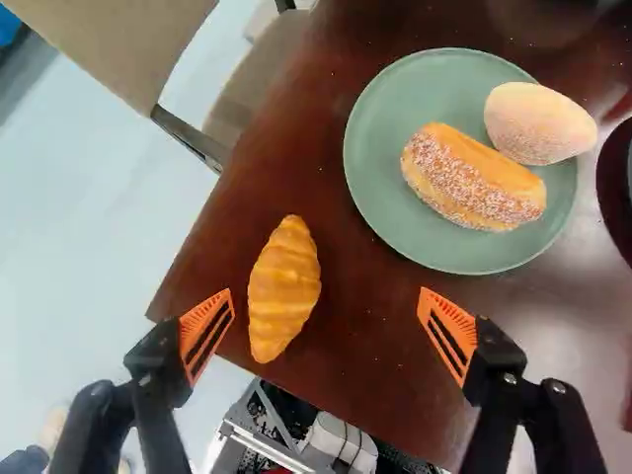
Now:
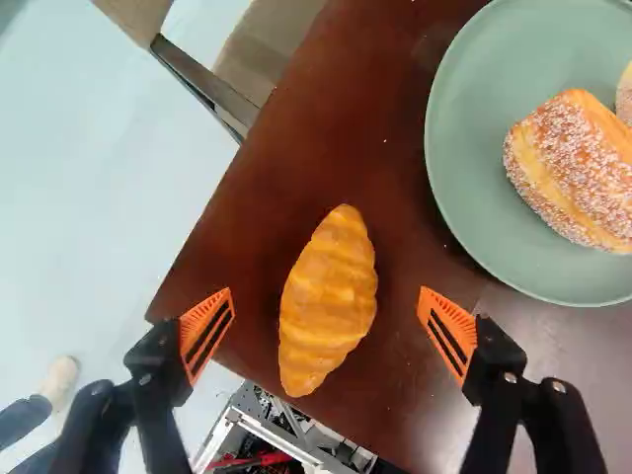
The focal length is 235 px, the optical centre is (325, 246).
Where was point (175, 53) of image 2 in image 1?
[171, 119]
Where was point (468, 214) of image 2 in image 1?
[383, 214]
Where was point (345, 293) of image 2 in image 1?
[290, 274]
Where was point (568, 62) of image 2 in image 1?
[445, 103]
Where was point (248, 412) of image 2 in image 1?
[240, 424]
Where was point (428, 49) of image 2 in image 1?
[344, 107]
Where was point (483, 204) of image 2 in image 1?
[394, 207]
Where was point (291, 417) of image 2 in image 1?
[284, 431]
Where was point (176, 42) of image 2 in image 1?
[171, 111]
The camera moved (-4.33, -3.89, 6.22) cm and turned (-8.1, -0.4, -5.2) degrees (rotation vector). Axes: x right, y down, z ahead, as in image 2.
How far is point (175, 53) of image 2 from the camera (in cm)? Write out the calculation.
Same point in image 1: (171, 119)
Lens distortion: small
Corrected for the turn = (171, 119) rotated by (8.1, 0.4, 5.2) degrees = (173, 58)
Shift in y = 58 - 53 = 5 px, too small to triangulate
Depth by eye ≈ 36.0 cm
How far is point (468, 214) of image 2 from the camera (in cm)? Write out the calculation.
Same point in image 1: (383, 214)
Lens distortion: small
Corrected for the turn = (383, 214) rotated by (8.1, 0.4, 5.2) degrees = (391, 185)
Shift in x = 391 - 468 = -77 px
Pixels from centre = 391 - 325 = 66 px
Depth = (focal length × move right - pixels from centre × move ahead) / shift = (235 × (-4.33) - 66 × 6.22) / (-77) = (-1017.55 - 410.52) / (-77) = -1428.07 / (-77) = 18.5 cm
